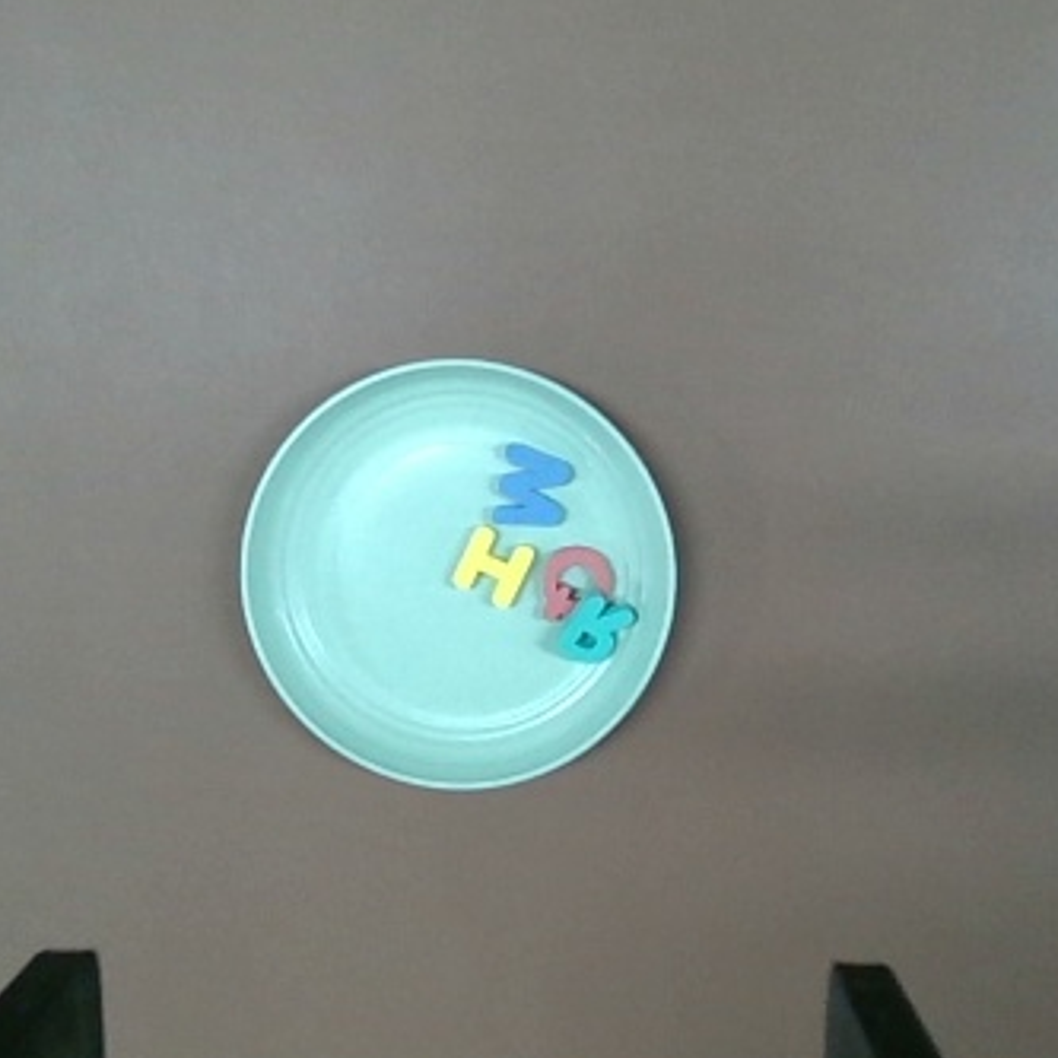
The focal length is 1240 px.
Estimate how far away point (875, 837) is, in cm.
60.5
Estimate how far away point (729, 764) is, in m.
0.600
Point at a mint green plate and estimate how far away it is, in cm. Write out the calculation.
Pixel: (440, 687)
Edge pixels: (243, 573), (675, 573)
Apparent span = 675 − 243 = 432 px
True span ≈ 19.9 cm
Distance = focal length × true span / apparent span = 1240 × 19.9 / 432 = 57.1 cm
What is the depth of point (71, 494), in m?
0.588
